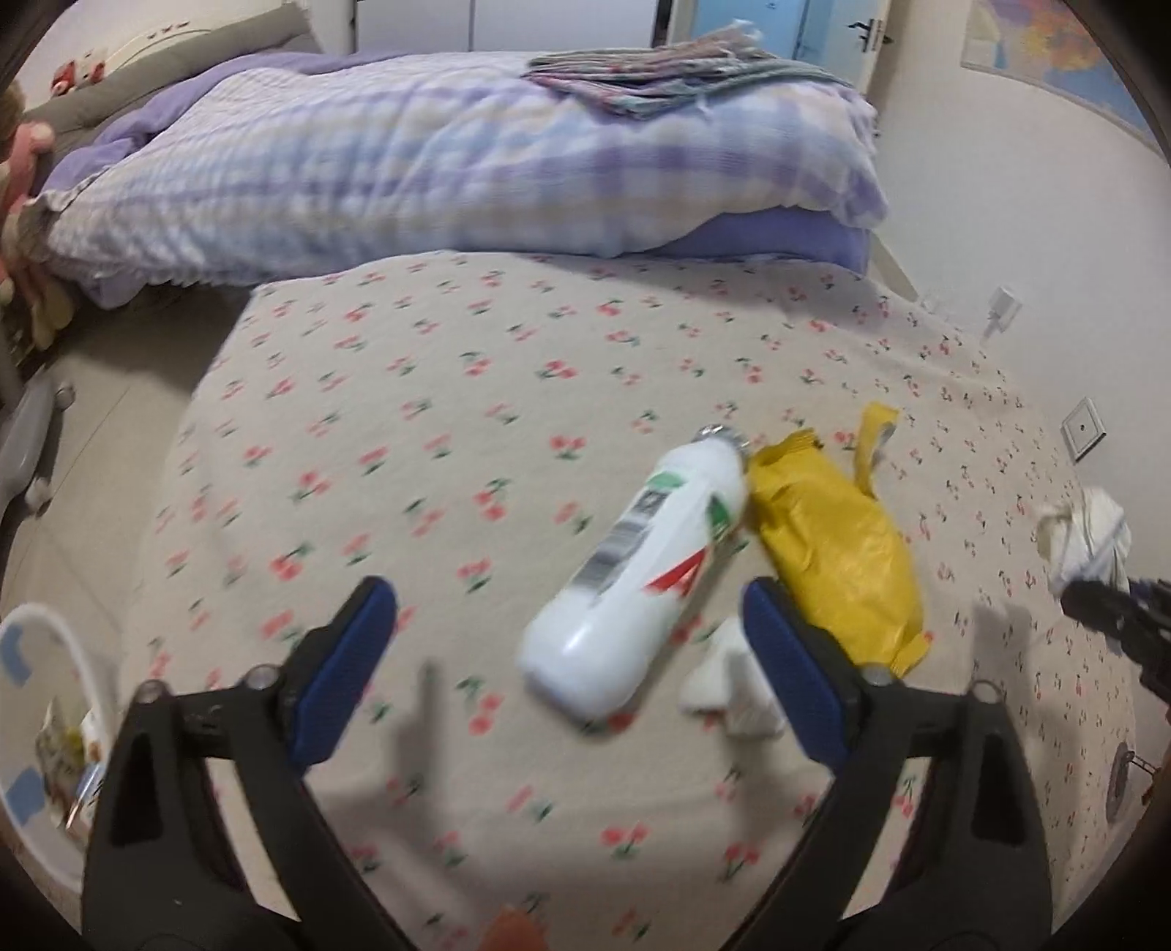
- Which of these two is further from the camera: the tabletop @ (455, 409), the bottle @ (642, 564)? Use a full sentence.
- Of the tabletop @ (455, 409) and the bottle @ (642, 564), the more remote from the camera is the tabletop.
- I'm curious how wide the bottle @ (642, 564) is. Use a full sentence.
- The bottle @ (642, 564) is roughly 3.3 cm across.
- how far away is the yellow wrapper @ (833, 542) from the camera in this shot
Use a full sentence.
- The z-distance from the camera to the yellow wrapper @ (833, 542) is 16.1 cm.
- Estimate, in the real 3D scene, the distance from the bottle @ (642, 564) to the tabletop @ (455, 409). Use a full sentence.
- In the real scene, the bottle @ (642, 564) and the tabletop @ (455, 409) are separated by 11.6 cm, point to point.
